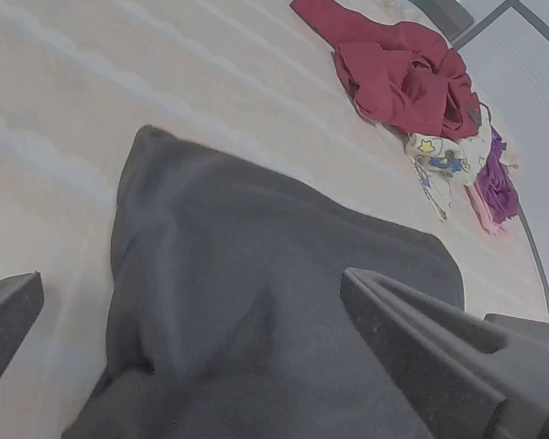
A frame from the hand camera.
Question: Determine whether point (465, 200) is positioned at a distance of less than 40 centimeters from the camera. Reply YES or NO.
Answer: NO

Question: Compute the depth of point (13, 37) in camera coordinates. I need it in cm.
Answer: Roughly 12 centimeters.

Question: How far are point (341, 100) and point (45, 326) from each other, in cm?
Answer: 36 centimeters or so.

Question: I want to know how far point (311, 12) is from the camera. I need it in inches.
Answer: Around 16 inches.

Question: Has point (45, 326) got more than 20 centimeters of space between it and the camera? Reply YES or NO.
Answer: NO

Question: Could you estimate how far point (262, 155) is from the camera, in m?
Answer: Roughly 0.24 meters.

